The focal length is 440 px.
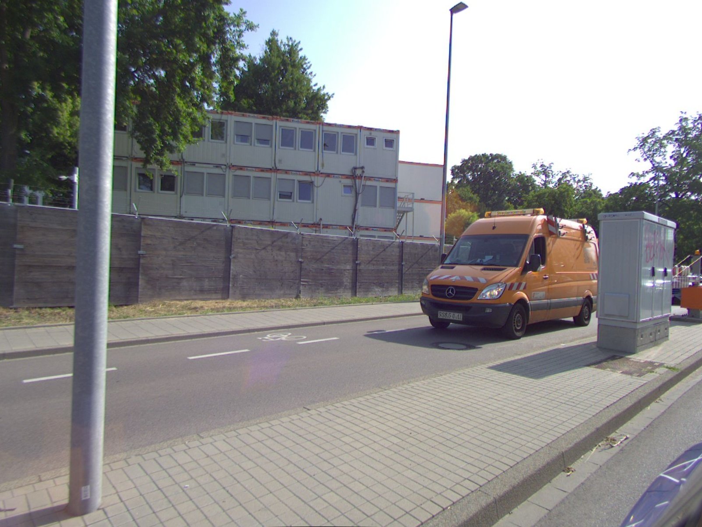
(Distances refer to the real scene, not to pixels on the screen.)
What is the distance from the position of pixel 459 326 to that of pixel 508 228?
236cm

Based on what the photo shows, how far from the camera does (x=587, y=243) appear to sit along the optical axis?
447 inches

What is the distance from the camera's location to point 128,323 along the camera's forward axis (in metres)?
8.24

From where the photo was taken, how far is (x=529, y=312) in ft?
29.8

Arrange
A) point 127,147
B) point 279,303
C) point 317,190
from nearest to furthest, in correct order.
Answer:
point 127,147 → point 279,303 → point 317,190

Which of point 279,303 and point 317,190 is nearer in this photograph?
point 279,303

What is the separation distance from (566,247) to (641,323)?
348 cm

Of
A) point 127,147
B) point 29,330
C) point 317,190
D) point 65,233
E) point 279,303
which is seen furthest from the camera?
point 317,190

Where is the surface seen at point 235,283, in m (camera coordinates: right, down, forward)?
(-3.25, 0.55, 12.07)

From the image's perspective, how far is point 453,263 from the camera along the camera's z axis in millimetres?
9737

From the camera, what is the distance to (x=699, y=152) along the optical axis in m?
55.0

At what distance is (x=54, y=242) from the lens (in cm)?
896

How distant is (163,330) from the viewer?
786 cm

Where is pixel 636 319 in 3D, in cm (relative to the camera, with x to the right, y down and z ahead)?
(451, 86, 721)

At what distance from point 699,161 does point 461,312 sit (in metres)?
62.8

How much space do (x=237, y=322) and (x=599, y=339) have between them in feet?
22.2

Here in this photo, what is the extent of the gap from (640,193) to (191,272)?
58.5 metres

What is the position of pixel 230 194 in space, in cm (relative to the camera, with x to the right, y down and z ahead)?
(-650, -355, 2295)

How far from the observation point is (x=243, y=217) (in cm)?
2322

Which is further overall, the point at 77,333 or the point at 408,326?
the point at 408,326

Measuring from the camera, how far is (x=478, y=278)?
8.68 meters

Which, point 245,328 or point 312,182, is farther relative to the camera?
point 312,182

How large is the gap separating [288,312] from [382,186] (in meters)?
16.2
